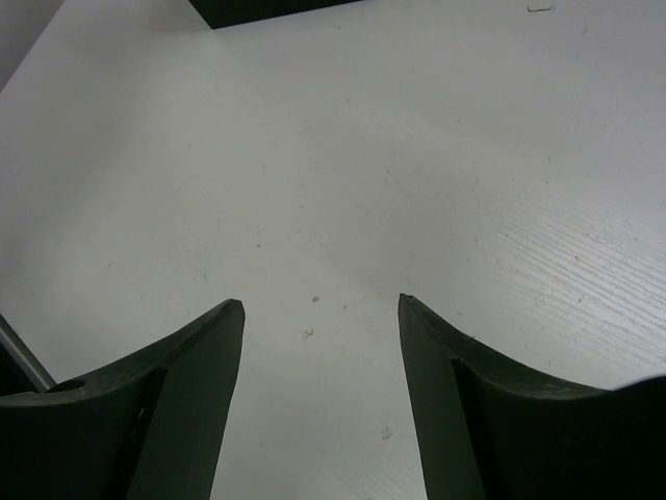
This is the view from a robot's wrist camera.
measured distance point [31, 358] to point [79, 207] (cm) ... 15.8
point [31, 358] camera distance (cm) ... 40.2
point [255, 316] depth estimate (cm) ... 33.3
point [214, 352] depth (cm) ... 11.4
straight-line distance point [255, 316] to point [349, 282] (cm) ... 8.2
